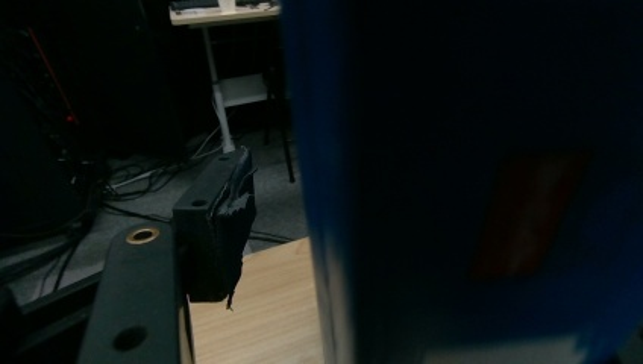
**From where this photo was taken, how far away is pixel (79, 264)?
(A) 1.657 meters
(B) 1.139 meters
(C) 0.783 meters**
(B)

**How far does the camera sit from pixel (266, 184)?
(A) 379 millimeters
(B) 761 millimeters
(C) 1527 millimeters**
(C)

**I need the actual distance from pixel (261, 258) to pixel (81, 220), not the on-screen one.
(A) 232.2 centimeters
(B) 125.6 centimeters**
(B)

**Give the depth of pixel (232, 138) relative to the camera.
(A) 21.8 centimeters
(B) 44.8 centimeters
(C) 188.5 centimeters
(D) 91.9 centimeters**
(C)

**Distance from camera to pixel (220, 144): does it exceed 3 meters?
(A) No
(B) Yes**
(A)

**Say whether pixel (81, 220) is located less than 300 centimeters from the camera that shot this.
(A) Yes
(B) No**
(A)

